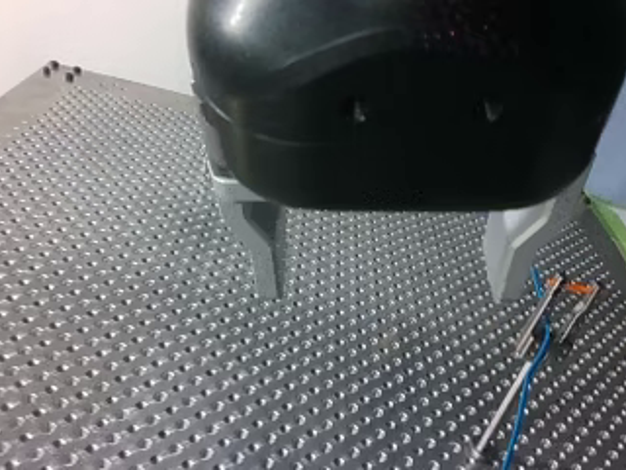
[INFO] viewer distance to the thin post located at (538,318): 14.5 inches
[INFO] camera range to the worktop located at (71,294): 19.4 inches
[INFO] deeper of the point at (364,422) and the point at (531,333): The point at (364,422)
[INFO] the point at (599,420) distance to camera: 19.7 inches
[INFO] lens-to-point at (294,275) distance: 22.7 inches
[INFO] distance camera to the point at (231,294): 20.9 inches
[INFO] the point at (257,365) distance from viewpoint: 18.4 inches
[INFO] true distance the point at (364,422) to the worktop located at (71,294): 10.1 inches
